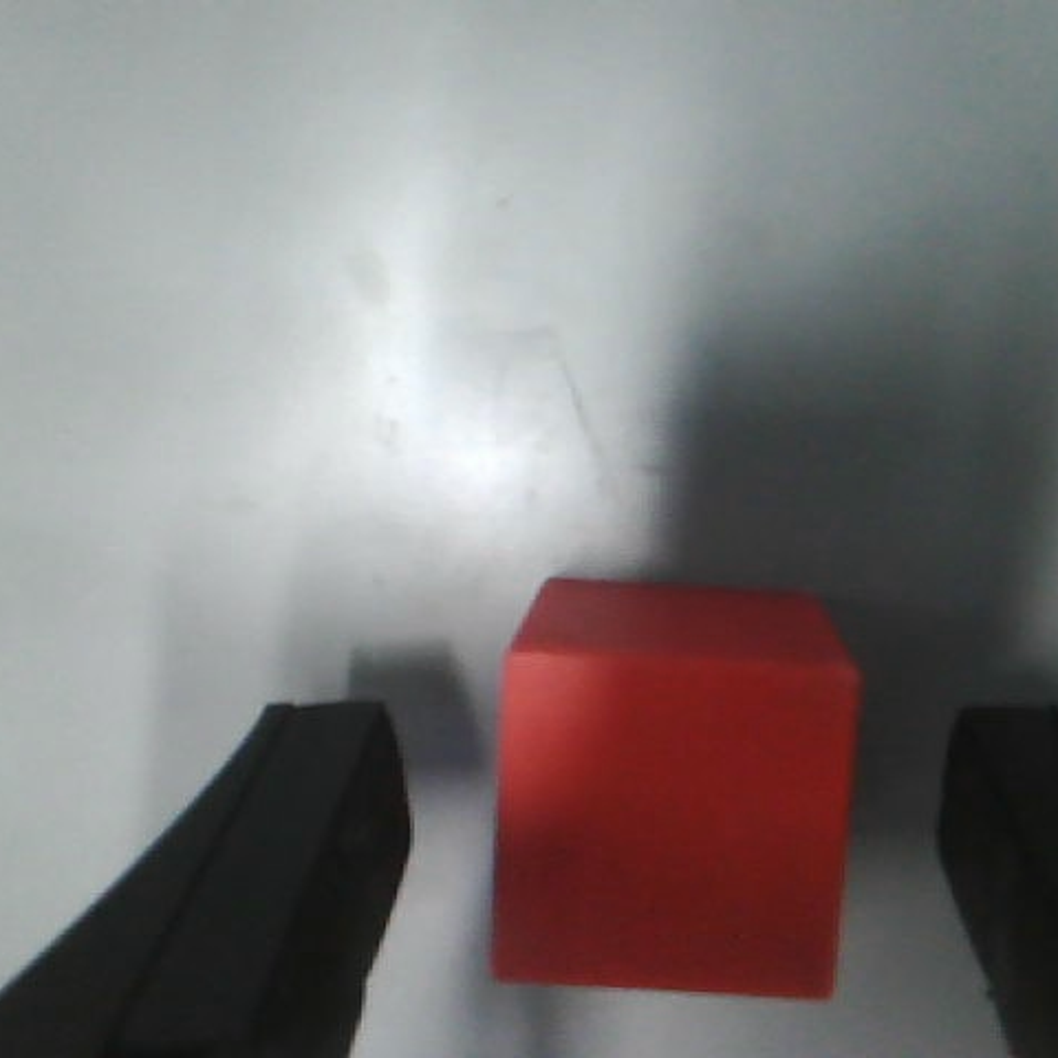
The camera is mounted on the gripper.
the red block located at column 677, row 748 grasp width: 3.5 centimeters
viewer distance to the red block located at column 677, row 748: 11.0 centimeters
